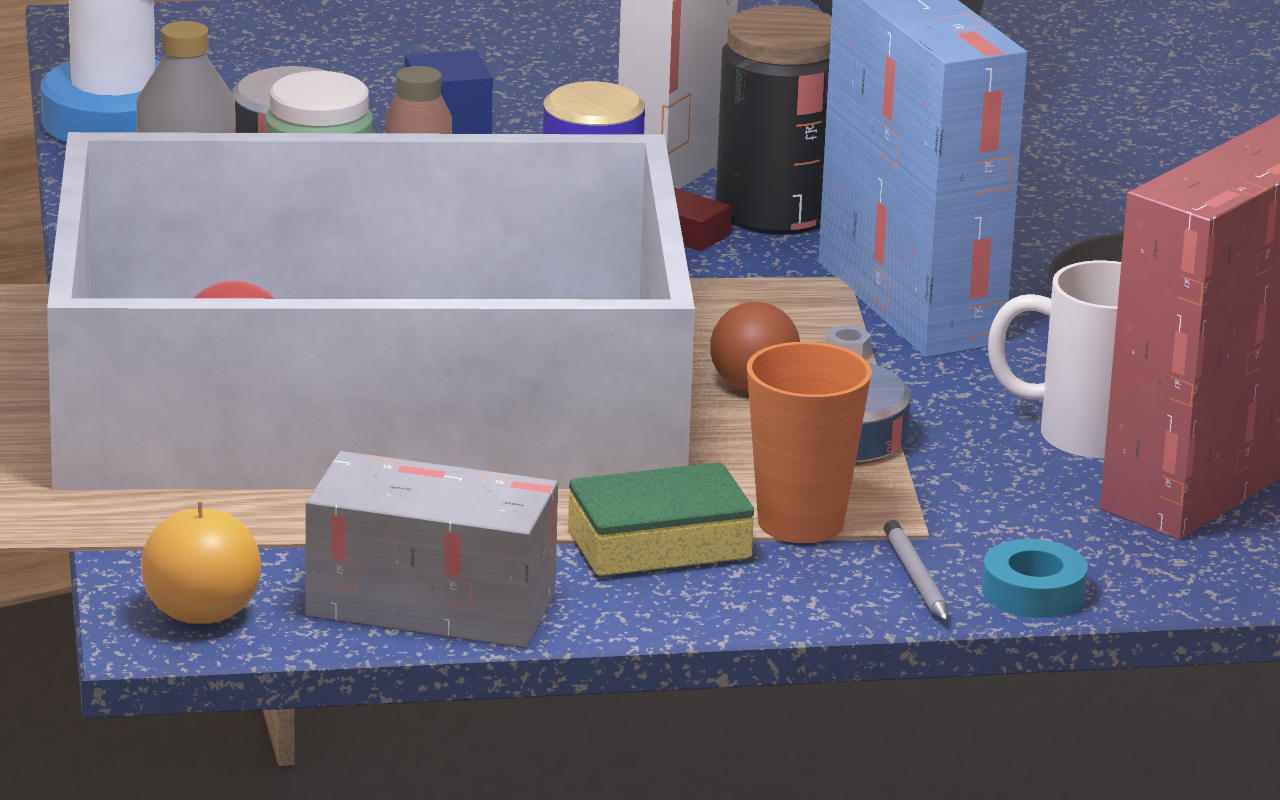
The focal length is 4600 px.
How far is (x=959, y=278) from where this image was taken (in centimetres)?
293.5

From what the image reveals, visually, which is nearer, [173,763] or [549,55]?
[549,55]

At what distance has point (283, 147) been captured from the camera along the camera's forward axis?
2.924 metres

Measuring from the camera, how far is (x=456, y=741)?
13.366ft

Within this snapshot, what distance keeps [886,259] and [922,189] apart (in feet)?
0.259

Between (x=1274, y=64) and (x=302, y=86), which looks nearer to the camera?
(x=302, y=86)

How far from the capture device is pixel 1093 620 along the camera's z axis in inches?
104.28

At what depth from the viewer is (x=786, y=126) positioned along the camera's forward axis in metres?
3.073

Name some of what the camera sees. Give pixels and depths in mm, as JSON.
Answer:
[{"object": "pen", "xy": [916, 568], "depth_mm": 2672}, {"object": "nut", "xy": [851, 339], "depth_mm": 2951}]

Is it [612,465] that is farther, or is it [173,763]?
[173,763]

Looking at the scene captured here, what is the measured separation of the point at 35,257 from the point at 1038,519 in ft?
5.895

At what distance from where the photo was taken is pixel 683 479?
8.893 feet

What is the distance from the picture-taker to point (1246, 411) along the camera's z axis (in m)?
2.753

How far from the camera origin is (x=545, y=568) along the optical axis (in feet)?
8.597

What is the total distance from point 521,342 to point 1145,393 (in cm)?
37.0

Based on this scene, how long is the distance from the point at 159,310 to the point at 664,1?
54.5 cm

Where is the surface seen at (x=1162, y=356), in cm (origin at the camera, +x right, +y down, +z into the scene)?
(30.7, -2.6, 270.2)

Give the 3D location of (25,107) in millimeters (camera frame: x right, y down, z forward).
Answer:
(-549, -261, 4113)
